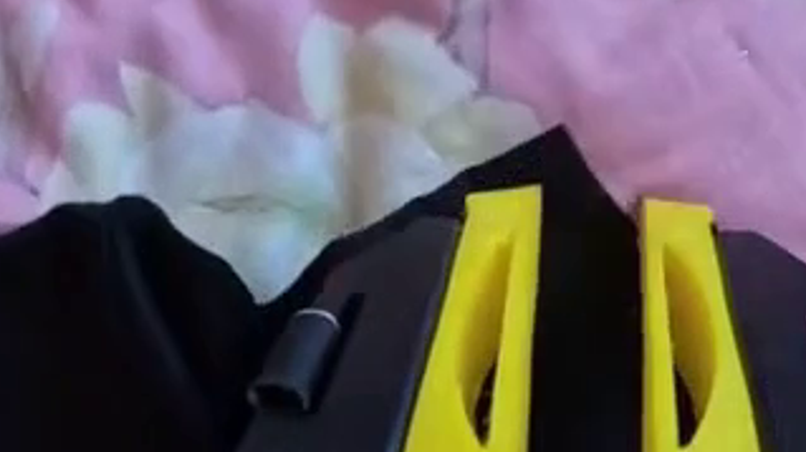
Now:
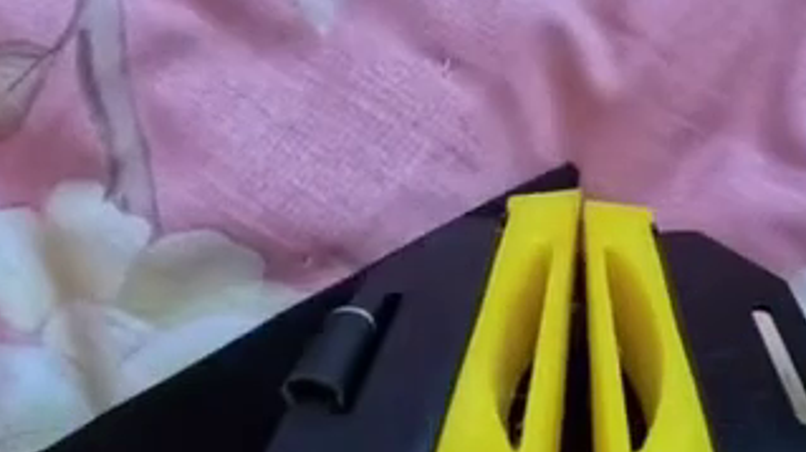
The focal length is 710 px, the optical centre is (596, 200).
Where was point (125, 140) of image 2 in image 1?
[469, 5]
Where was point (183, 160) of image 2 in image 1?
[521, 41]
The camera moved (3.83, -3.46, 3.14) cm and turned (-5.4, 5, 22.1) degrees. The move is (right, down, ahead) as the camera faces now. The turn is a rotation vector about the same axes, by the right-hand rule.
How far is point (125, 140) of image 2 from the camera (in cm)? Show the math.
Same point in image 1: (469, 5)
Lens distortion: too large to triangulate
Depth by eye ≈ 13.5 cm
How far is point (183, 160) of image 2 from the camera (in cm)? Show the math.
Same point in image 1: (521, 41)
Lens distortion: too large to triangulate
Depth by eye ≈ 13.8 cm
